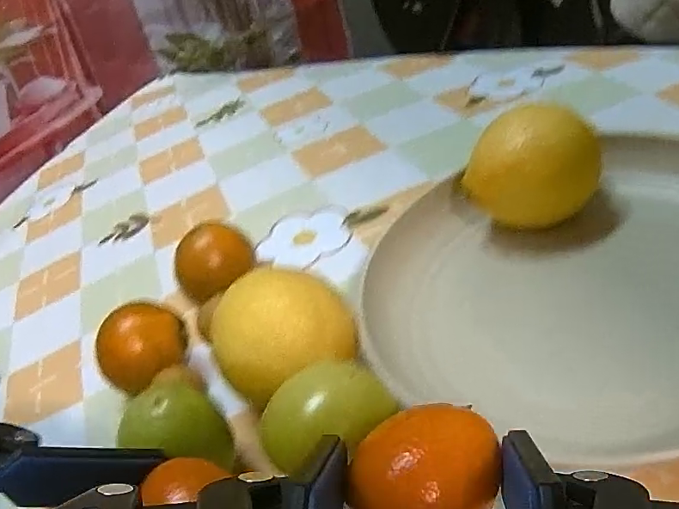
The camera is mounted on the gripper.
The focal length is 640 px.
Rotate the picture 90 degrees anticlockwise: which edge, top or bottom, is the lemon now closer to?
(A) top (B) bottom
A
Which side of the frame, left or right, is free of the lemon?
(A) right (B) left
B
To centre the plate located at 626,352 in the photo, should the camera be panned right or left?
(A) right (B) left
A
